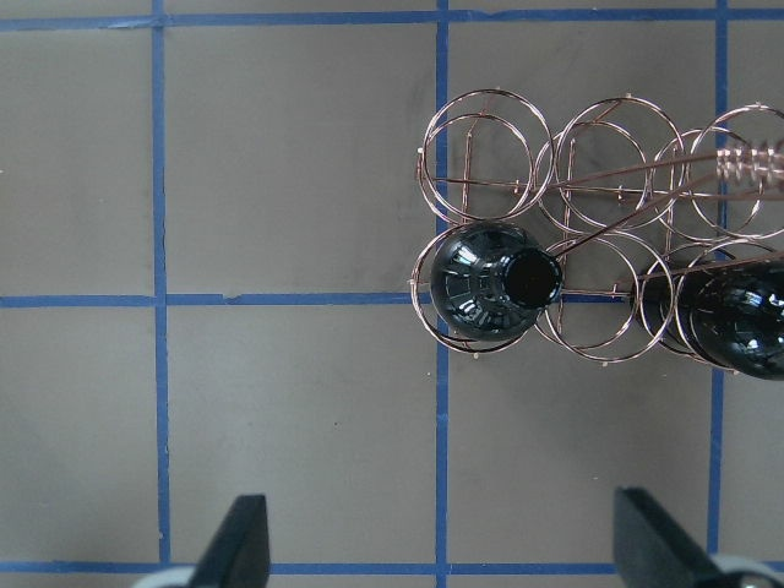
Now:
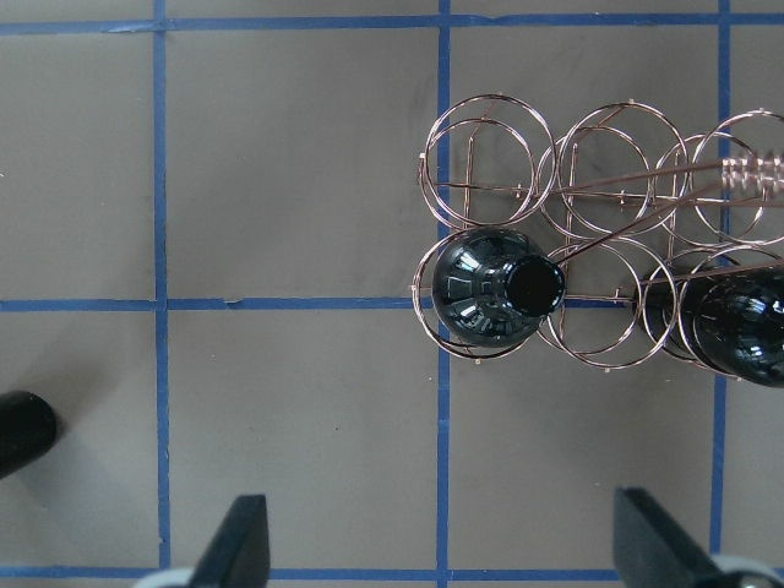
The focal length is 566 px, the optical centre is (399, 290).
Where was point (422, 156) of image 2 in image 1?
[420, 151]
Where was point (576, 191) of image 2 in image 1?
[574, 186]
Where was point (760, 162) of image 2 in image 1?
[754, 152]
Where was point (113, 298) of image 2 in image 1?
[112, 294]
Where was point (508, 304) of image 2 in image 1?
[506, 297]
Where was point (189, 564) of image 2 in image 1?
[189, 560]
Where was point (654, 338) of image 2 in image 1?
[652, 332]
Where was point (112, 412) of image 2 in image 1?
[111, 407]
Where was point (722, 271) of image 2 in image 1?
[718, 265]
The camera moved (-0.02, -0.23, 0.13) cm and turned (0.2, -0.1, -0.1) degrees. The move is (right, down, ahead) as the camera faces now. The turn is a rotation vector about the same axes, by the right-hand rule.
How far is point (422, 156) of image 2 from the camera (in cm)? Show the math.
In image 1: (420, 151)
Lens distortion: small
Without the rotation = (420, 151) rotated by (-0.2, 0.1, 0.1) degrees = (421, 153)
Shift in y = 153 − 156 = -3 px, too small to triangulate
Depth ≈ 47.4 cm
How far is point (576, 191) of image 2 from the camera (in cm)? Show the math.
In image 1: (574, 186)
Lens distortion: small
Without the rotation = (574, 186) rotated by (-0.2, 0.1, 0.1) degrees = (575, 188)
Shift in y = 188 − 191 = -3 px, too small to triangulate
Depth ≈ 47.9 cm
